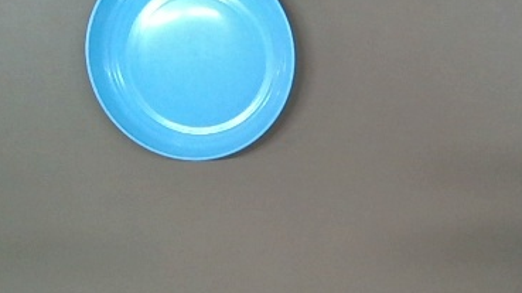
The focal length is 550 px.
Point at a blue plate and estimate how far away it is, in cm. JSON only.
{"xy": [191, 58], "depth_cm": 53.5}
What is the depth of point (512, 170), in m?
0.559
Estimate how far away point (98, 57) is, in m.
0.524
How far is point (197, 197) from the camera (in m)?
0.566
